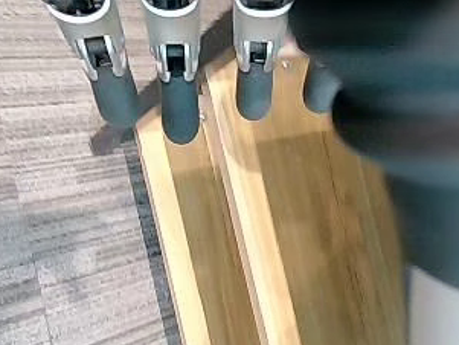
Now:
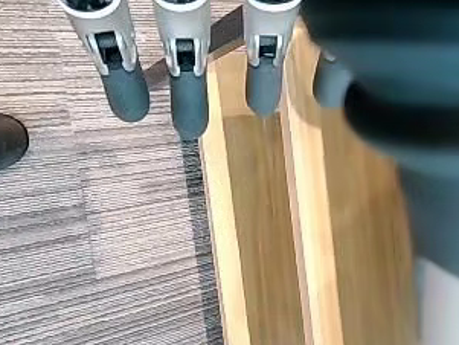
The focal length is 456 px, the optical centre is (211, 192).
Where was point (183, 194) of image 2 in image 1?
[142, 255]
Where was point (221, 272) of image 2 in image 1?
[186, 333]
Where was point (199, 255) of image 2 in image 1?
[164, 318]
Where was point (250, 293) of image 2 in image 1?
out of view
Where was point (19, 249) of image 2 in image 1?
out of view
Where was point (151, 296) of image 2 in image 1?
out of view
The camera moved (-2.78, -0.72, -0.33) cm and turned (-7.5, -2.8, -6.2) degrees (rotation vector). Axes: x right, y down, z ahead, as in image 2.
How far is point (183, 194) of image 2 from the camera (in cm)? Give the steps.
In image 1: (142, 255)
Lens distortion: small
With the camera's turn undone = (142, 255) rotated by (7.5, 2.8, 6.2) degrees = (162, 188)
Shift in x = 162 - 183 = -21 px
Pixels from centre = 162 - 211 = -49 px
Depth = (focal length * move right - pixels from centre * move ahead) / shift = (456 * (-2.78) - (-49) * (-0.33)) / (-21) = (-1267.68 - 16.17) / (-21) = -1283.85 / (-21) = 61.1 cm
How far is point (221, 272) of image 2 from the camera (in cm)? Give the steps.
In image 1: (186, 333)
Lens distortion: small
With the camera's turn undone = (186, 333) rotated by (7.5, 2.8, 6.2) degrees = (197, 267)
Shift in x = 197 - 221 = -24 px
Pixels from centre = 197 - 211 = -14 px
Depth = (focal length * move right - pixels from centre * move ahead) / shift = (456 * (-2.78) - (-14) * (-0.33)) / (-24) = (-1267.68 - 4.62) / (-24) = -1272.3 / (-24) = 53.0 cm
